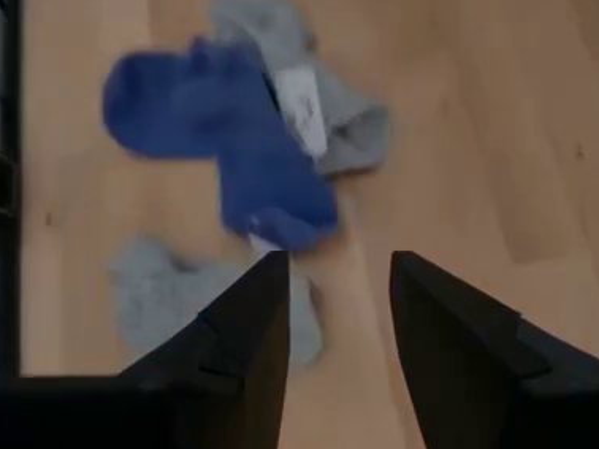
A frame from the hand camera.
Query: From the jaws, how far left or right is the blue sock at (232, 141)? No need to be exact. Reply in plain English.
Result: My estimate is 5 centimeters to the left.
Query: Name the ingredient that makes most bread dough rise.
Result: yeast
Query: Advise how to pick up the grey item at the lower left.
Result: Pinch a fold of the soft fabric gently and lift it straight up, without pressing the fingertips hard into the surface.
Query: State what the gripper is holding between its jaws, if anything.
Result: The gripper is open and isn't holding anything between its jaws.
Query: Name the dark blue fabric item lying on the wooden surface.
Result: a sock
